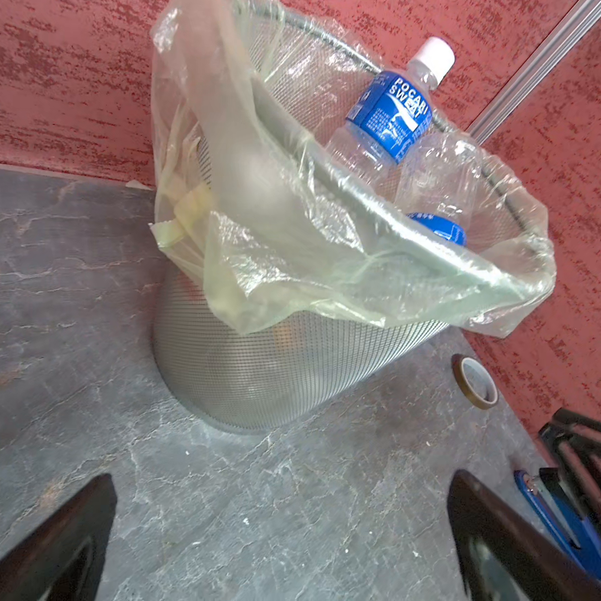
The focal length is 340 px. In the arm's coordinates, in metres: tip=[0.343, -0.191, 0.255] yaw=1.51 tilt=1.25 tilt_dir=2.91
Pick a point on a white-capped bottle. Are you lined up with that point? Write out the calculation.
White-capped bottle: at (390, 117)
Going straight down, the gripper lands at: (129, 580)
Offset right in the image ≈ 0.089 m
Offset up in the image ≈ 0.269 m
Image right, in the arm's axes = (cos(yaw), sin(yaw)) = (cos(1.51), sin(1.51)) = (0.061, 0.998)
Image up, in the arm's axes = (-sin(yaw), cos(yaw)) = (-0.998, 0.061)
Move = offset right × image right + offset up × image up = 0.089 × (0.061, 0.998) + 0.269 × (-0.998, 0.061) = (-0.263, 0.105) m
New position = tip + move = (0.343, -0.191) + (-0.263, 0.105) = (0.080, -0.086) m
Length of the move = √((-0.263)² + 0.105²) = 0.283 m
Lined up (within 0.02 m)? 0.283 ≥ 0.02, so no
